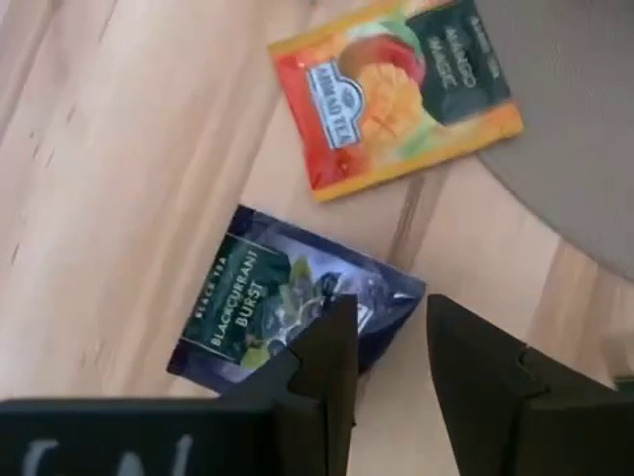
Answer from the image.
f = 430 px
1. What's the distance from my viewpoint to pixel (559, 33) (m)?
0.142
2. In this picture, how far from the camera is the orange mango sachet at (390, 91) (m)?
0.152
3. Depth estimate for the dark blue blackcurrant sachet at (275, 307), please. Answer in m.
0.152
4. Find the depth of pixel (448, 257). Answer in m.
0.144
